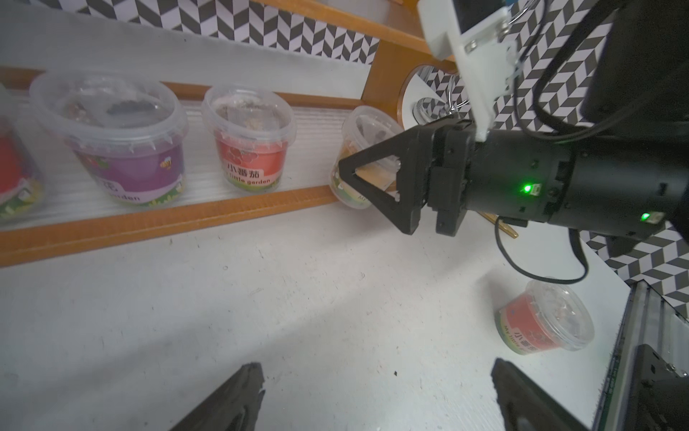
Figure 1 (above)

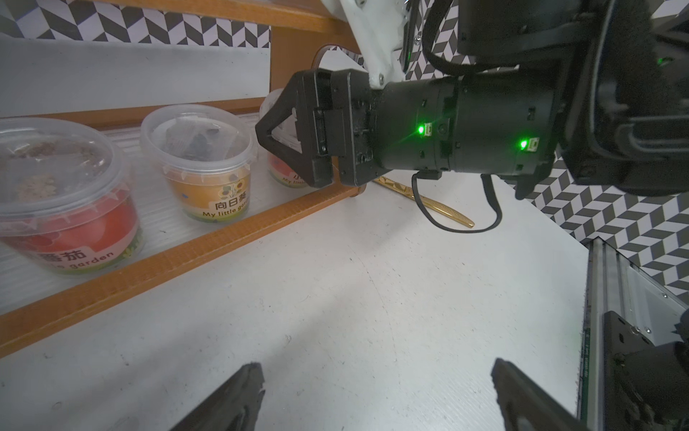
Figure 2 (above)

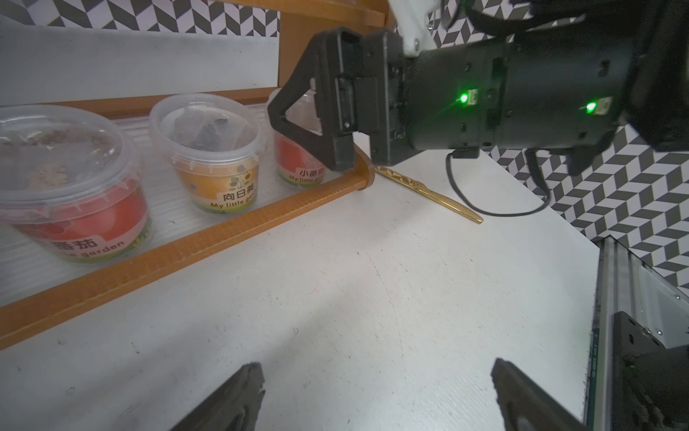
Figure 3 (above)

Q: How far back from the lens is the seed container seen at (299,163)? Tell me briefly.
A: Depth: 9.6in.
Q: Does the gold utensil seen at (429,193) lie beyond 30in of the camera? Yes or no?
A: no
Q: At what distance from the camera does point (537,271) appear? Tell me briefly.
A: About 13.7in.
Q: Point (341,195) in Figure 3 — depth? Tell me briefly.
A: Estimated at 10.9in.
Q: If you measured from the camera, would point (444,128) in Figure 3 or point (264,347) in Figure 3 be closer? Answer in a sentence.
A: That would be point (444,128) in Figure 3.
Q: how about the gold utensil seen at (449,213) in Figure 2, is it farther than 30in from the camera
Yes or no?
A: no
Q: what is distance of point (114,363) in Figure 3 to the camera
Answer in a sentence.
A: It's about 5.8in away.
